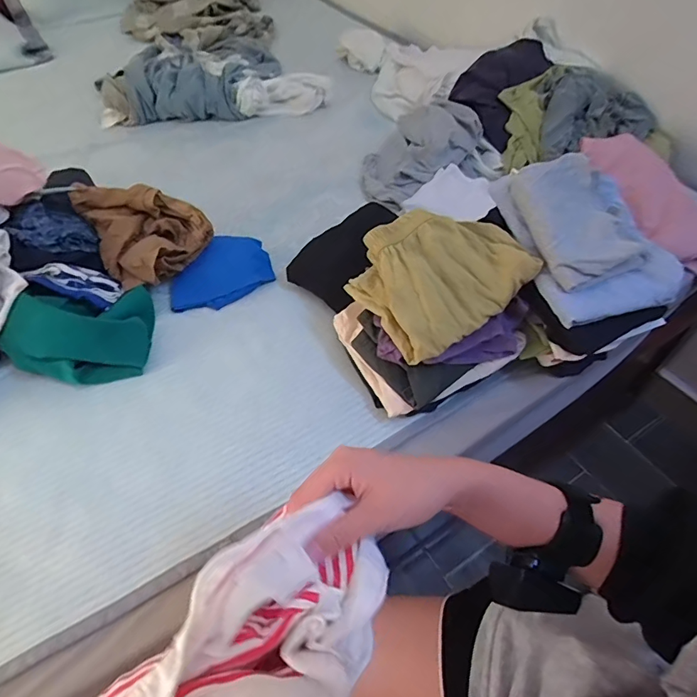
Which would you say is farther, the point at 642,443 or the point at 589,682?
the point at 642,443

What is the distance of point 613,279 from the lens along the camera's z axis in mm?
553

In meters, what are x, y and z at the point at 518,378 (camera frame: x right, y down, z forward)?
(0.246, 0.043, 0.668)

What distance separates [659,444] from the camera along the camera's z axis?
113.6cm

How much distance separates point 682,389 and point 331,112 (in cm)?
109.9

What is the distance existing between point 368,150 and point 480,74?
278 millimetres

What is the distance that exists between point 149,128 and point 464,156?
2.548 feet

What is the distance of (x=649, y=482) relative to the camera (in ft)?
3.662

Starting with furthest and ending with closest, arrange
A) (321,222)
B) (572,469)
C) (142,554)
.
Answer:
(572,469) > (321,222) > (142,554)

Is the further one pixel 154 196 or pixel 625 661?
pixel 154 196

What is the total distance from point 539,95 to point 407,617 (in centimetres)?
95.6

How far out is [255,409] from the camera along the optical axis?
63.5cm

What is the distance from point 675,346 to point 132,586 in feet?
3.761

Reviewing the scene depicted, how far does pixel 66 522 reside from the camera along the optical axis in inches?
21.52

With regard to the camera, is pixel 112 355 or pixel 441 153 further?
pixel 441 153

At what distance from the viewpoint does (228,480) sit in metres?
0.583

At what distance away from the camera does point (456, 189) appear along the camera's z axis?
0.913 m

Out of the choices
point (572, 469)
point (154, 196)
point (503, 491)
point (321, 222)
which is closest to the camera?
point (503, 491)

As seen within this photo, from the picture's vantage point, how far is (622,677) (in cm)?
38.6

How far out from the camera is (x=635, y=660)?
1.267ft

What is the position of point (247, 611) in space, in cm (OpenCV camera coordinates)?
(-5.1, 13.3, 23.4)

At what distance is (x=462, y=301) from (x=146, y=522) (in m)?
0.466

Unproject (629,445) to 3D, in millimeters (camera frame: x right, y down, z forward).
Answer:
(704, 243, 1155)
